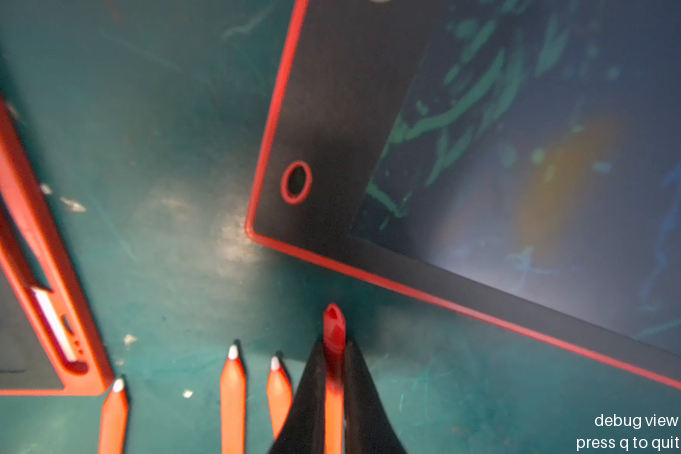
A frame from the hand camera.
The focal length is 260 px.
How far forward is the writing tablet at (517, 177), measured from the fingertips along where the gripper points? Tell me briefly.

Around 0.6 cm to go.

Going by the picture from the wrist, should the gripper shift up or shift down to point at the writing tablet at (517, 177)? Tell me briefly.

Move the hand up.

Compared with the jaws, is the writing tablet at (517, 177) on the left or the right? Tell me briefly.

Right for the writing tablet at (517, 177).

